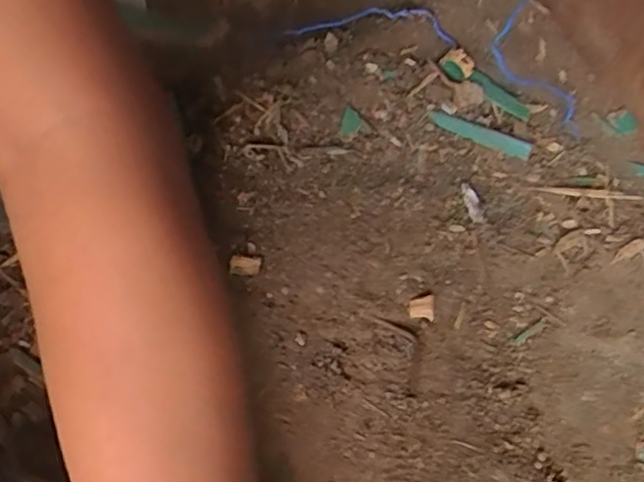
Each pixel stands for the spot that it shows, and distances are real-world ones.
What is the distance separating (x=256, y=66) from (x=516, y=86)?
8.04 inches

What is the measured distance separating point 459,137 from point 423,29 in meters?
0.107

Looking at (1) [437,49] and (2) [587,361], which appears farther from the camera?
(1) [437,49]

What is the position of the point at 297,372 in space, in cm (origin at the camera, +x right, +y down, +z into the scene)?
(-1.6, 8.2, 38.9)

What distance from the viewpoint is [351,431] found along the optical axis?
1.210ft

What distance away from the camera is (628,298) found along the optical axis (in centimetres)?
40.4

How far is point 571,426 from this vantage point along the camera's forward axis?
369 millimetres

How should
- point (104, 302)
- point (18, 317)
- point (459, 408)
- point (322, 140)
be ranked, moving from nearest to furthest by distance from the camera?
point (104, 302) < point (459, 408) < point (18, 317) < point (322, 140)

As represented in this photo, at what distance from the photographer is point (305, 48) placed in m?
0.496

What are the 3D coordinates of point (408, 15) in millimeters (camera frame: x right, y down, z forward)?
(70, -183, 512)

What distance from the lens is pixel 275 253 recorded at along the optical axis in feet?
1.434

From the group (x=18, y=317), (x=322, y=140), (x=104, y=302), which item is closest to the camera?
(x=104, y=302)

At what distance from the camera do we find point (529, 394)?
375 mm

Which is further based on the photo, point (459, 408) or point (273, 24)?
point (273, 24)

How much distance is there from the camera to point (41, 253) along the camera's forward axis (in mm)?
189

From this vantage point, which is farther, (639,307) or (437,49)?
(437,49)

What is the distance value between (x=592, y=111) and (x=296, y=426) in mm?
329

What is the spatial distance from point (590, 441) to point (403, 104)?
267 mm

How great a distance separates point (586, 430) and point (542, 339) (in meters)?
0.058

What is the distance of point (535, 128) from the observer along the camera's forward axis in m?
0.475

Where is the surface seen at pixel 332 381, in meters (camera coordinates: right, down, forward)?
(0.007, 0.087, 0.386)

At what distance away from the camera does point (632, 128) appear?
470mm

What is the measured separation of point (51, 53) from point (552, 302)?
33.3cm
